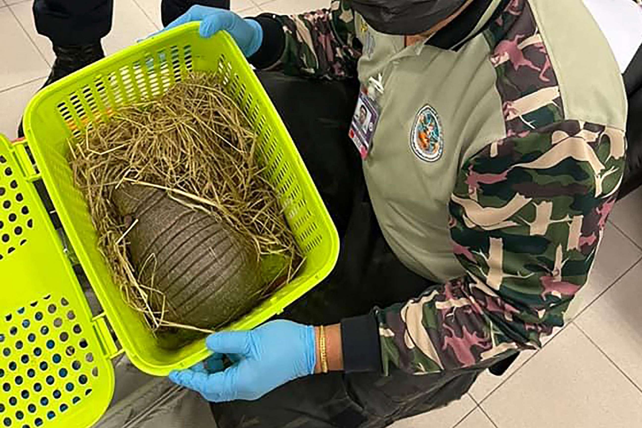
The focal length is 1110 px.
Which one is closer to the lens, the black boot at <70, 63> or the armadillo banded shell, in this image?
the armadillo banded shell
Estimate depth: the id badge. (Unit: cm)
~145 cm
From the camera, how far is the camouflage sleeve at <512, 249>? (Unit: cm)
~127 cm
